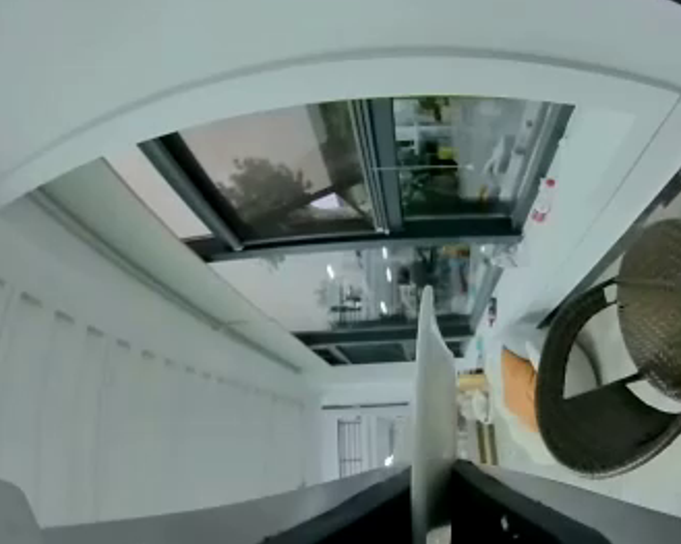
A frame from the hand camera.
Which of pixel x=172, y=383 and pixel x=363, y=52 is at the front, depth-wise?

pixel x=363, y=52

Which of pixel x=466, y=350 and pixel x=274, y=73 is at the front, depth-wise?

pixel x=274, y=73

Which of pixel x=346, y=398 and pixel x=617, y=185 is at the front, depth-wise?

pixel x=617, y=185

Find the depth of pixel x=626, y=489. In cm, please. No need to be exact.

78 cm

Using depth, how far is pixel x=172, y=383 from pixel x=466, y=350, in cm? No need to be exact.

273 cm

